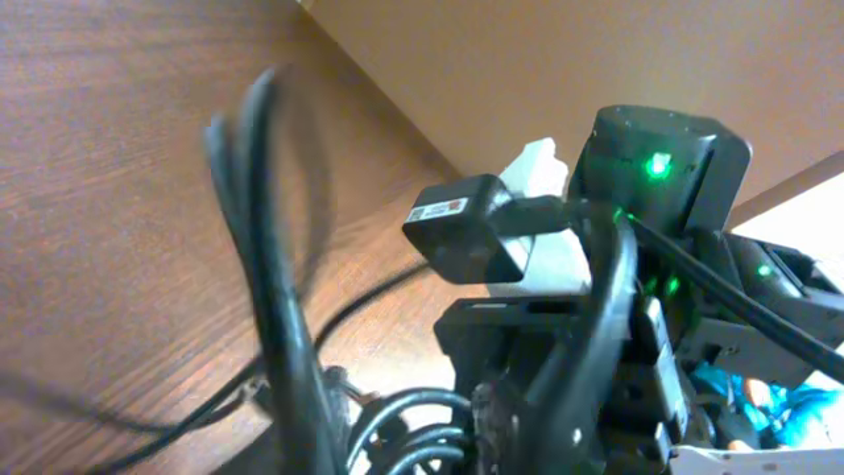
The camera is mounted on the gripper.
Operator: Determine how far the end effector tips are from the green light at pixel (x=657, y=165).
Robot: About 0.162 metres
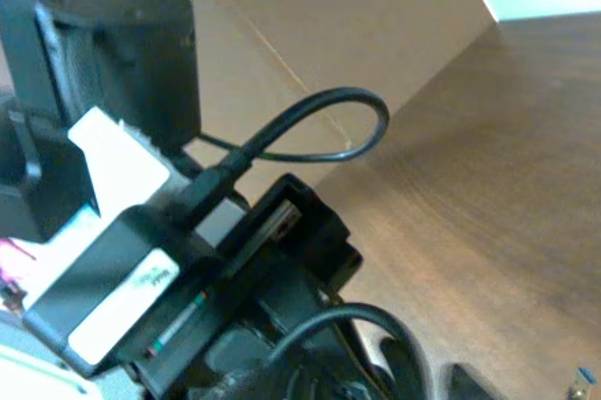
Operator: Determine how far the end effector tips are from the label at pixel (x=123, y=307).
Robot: About 0.065 metres
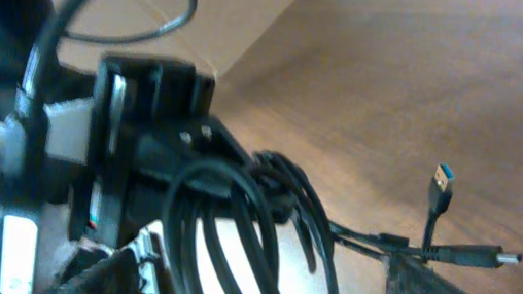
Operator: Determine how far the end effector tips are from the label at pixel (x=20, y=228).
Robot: About 0.079 metres
